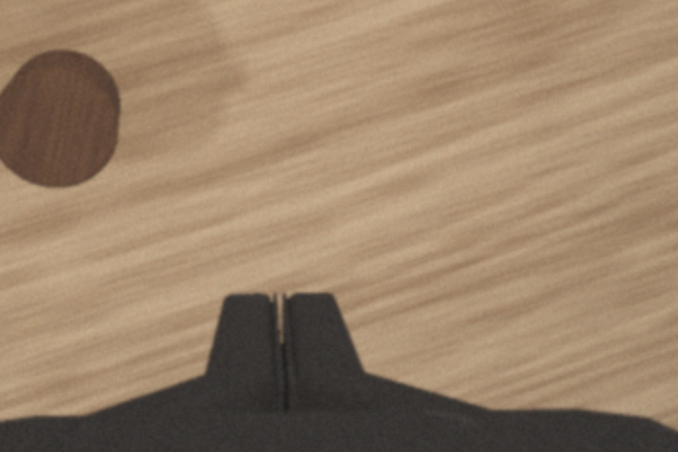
Along where the gripper points, the separation between its tips and the spot at column 191, row 98 is 15 cm.
Measured from the fingertips, the cylinder is 13 cm away.
The off-center distance of the spot at column 55, row 263 from the gripper centerline is 8 cm left.
The approach-axis offset between the TCP and the spot at column 55, row 263 is 14 cm.
Relative to the jaws, the side-to-side position of the spot at column 191, row 98 is 3 cm left.
